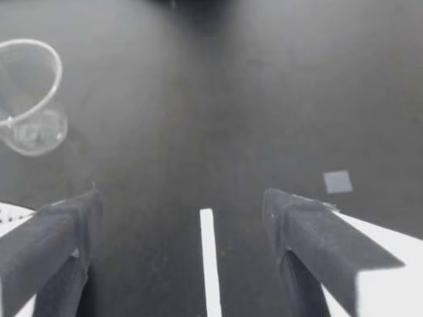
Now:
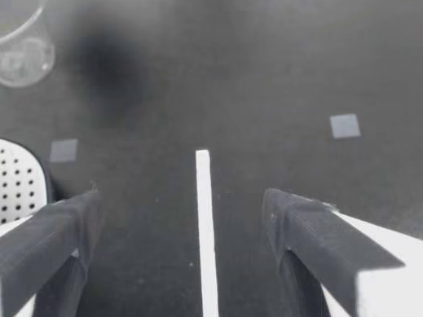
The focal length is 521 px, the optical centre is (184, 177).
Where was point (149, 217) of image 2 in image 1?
[158, 274]
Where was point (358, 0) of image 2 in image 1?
[344, 64]
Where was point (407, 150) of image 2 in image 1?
[398, 202]
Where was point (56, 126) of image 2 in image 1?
[70, 191]
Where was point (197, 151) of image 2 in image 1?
[201, 210]
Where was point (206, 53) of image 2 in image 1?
[207, 118]
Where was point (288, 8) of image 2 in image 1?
[280, 74]
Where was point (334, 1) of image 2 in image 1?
[323, 66]
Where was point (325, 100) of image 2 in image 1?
[318, 158]
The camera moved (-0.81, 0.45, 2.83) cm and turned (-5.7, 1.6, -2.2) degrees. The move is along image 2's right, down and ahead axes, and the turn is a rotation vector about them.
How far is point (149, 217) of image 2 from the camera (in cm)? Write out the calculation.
In image 1: (158, 274)
Lens distortion: small
Without the rotation = (158, 274) rotated by (5.7, -1.6, 2.2) degrees = (141, 220)
Parallax in x = 141 - 149 = -8 px, too small to triangulate
Depth by eye ~ 35.9 cm
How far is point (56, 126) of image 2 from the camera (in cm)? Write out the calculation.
In image 1: (70, 191)
Lens distortion: small
Without the rotation = (70, 191) rotated by (5.7, -1.6, 2.2) degrees = (55, 134)
Parallax in y = 134 - 126 = 8 px, too small to triangulate
Depth by eye ~ 40.1 cm
